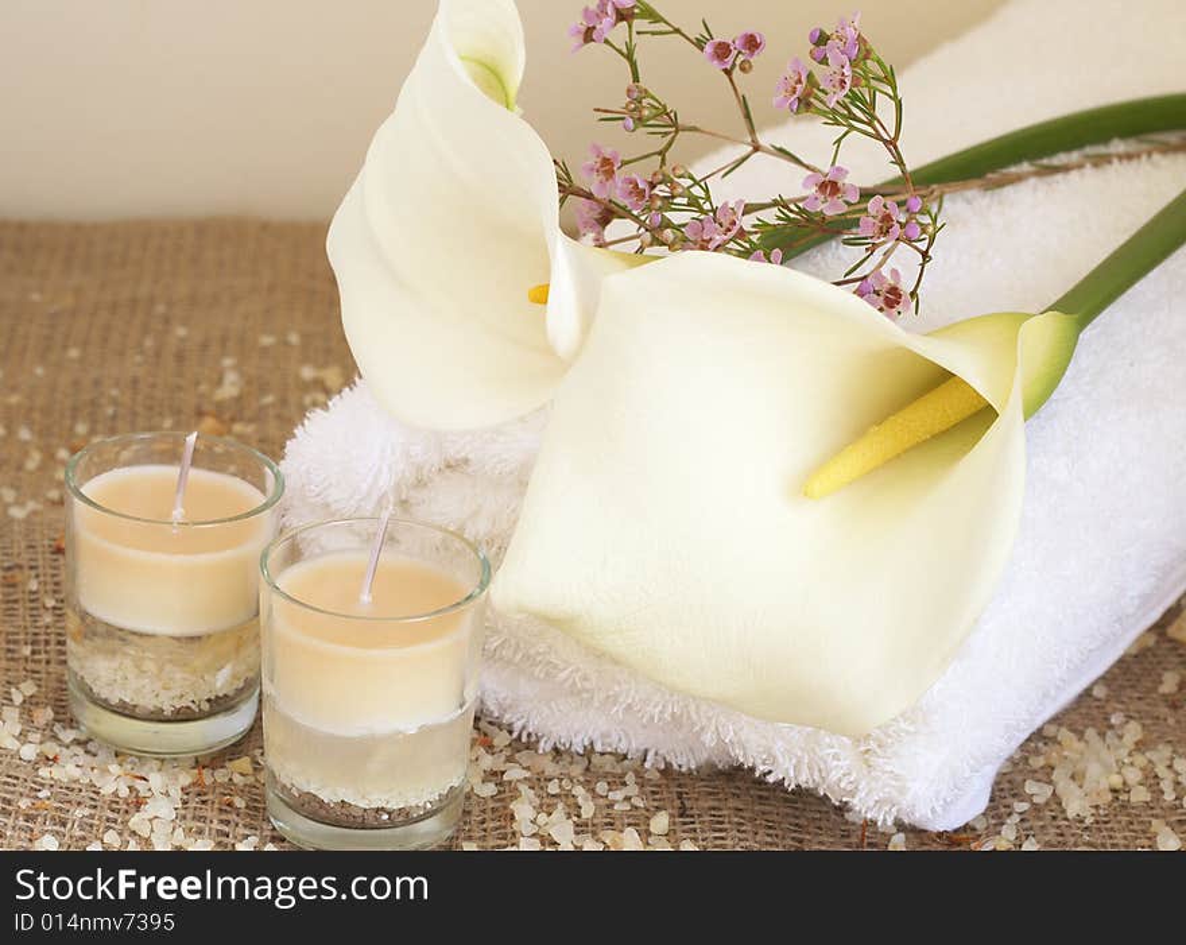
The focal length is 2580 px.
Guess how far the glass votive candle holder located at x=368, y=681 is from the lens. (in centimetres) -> Around 57.6 centimetres
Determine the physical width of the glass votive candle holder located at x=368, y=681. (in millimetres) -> Around 49 millimetres
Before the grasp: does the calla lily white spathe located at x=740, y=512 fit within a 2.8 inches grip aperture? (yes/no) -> No
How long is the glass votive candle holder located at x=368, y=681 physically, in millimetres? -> Around 75 millimetres
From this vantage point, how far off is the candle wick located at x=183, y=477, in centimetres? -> Around 62.1 centimetres
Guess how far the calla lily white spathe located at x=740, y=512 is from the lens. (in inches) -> Around 21.2 inches
